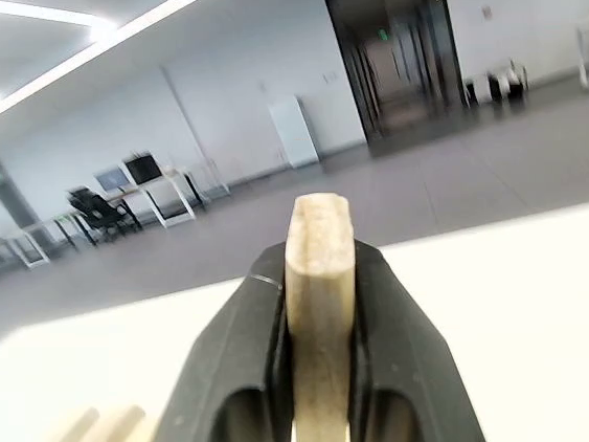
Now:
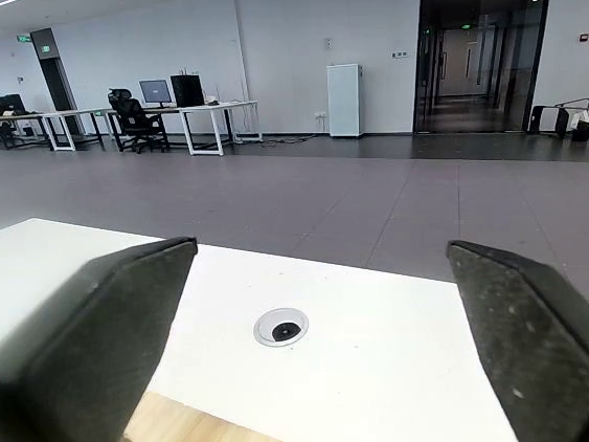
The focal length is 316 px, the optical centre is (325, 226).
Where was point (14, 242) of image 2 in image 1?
[5, 352]
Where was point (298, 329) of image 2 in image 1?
hidden
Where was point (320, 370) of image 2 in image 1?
hidden
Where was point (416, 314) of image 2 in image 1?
hidden
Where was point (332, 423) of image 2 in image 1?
hidden
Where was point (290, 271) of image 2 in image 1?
hidden
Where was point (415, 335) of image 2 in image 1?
hidden
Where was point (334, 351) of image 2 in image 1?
hidden
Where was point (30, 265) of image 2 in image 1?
[25, 365]
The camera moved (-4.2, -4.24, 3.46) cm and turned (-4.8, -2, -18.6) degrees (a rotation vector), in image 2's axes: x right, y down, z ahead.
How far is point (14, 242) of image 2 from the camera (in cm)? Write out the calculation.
Match in image 1: (5, 352)
Lens distortion: small
Corrected for the turn = (5, 352) rotated by (4.8, 2, 18.6) degrees = (13, 219)
Shift in y = 219 - 242 = -23 px
Pixels from centre = 219 - 226 = -7 px
Depth = (focal length * move down - pixels from centre * move ahead) / shift = (316 * (-4.24) - (-7) * 3.46) / (-23) = (-1339.84 - (-24.22)) / (-23) = -1315.62 / (-23) = 57.2 cm
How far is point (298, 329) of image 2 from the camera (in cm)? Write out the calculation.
Match in image 1: hidden, so can't triangulate
Depth by eye ≈ 33.1 cm
